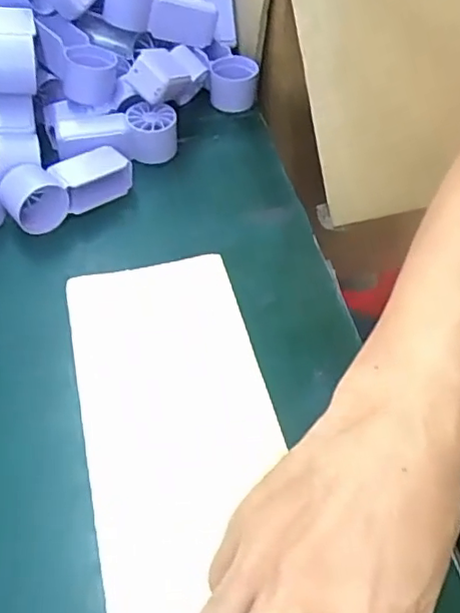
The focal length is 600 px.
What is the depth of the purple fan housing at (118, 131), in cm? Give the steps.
Edges: (54, 131), (177, 131)
Real size ≈ 9.4 cm
Size in the image = 177 − 54 = 123 px
Distance = focal length × real size ÷ size in the image = 600 × 9.4 ÷ 123 = 45.9 cm
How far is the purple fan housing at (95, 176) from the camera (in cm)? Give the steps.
Edges: (66, 189), (131, 162)
Real size ≈ 5.0 cm
Size in the image = √((131 − 66)² + (189 − 162)²) = 70 px
Distance = focal length × real size ÷ size in the image = 600 × 5.0 ÷ 70 = 42.9 cm
